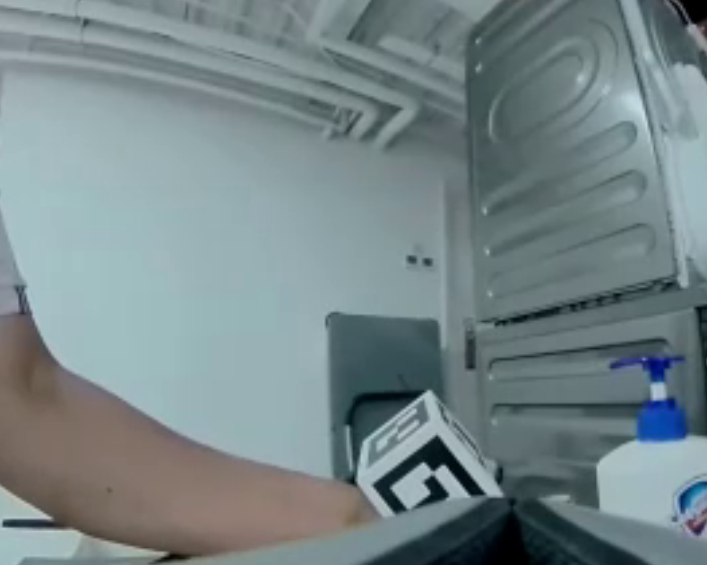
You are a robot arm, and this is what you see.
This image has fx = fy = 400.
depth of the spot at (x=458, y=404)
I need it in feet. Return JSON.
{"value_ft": 7.8}

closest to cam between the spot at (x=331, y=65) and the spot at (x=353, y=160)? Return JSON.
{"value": "spot at (x=331, y=65)"}

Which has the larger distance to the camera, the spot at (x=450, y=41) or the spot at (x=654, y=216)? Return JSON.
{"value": "spot at (x=450, y=41)"}

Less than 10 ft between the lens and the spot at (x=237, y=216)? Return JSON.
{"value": true}

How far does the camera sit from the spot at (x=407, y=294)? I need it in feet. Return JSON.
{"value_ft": 8.2}

